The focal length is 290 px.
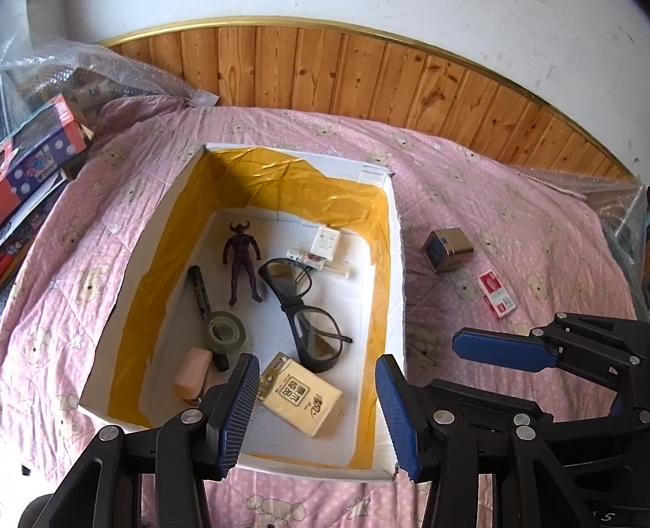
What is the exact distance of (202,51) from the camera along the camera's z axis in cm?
49.0

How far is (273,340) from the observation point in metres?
0.305

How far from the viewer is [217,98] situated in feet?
1.938

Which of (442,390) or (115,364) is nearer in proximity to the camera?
(442,390)

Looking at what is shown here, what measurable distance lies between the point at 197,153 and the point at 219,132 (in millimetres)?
283

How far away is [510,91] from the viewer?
1.611 feet

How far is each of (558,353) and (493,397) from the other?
54 mm

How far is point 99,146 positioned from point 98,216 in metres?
0.255

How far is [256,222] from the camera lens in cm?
39.3

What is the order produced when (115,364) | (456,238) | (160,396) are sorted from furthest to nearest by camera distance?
(456,238) → (160,396) → (115,364)

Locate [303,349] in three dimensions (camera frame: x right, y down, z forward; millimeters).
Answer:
(-21, 85, 280)

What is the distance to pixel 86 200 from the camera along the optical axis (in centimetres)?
34.9

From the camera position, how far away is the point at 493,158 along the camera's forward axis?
65.6 centimetres

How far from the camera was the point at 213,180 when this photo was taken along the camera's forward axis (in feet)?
1.138

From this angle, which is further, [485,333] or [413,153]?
[413,153]

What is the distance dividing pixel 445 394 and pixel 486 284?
0.334 meters

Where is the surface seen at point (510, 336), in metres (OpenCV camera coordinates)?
(0.097, 0.036, 0.126)

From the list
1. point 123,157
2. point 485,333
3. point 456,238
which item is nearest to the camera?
point 485,333

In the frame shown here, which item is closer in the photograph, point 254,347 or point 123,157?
point 254,347

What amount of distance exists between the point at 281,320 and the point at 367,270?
0.129 meters

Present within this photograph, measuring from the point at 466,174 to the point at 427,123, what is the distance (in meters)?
0.161

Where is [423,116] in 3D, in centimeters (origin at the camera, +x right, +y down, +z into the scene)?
(23.5, -35.5, 60.3)

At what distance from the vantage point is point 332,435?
0.254 meters
